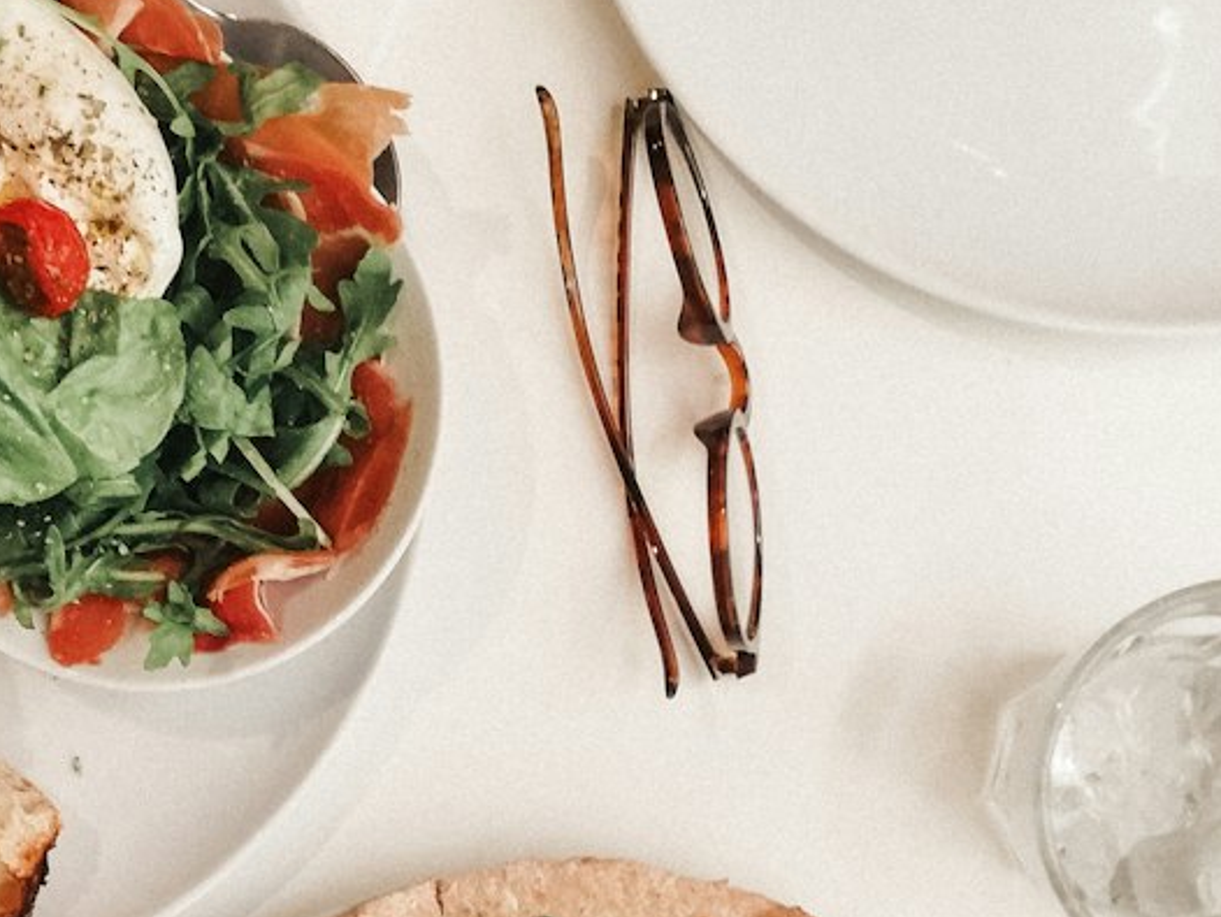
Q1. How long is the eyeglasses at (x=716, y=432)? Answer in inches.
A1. 5.3 inches

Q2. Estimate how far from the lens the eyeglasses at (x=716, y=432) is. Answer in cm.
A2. 66.8 centimetres

